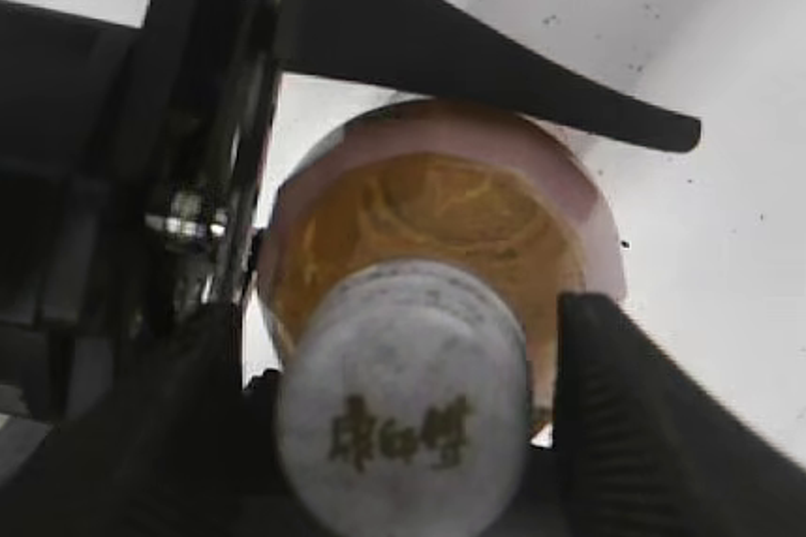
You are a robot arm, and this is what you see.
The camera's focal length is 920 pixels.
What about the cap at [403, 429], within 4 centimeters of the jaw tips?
yep

